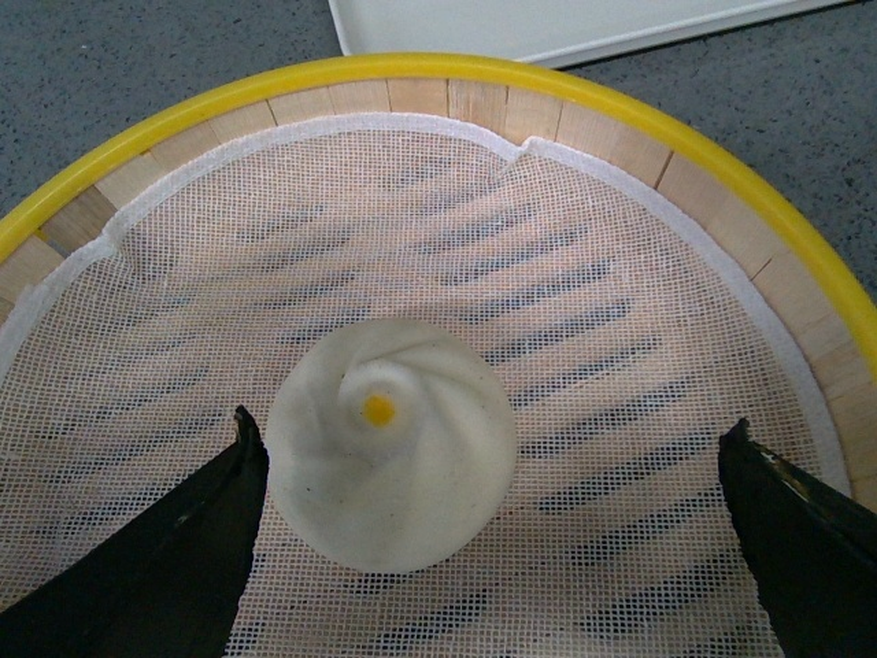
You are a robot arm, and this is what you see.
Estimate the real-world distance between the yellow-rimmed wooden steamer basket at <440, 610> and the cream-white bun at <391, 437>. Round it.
2 in

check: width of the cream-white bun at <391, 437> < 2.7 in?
Yes

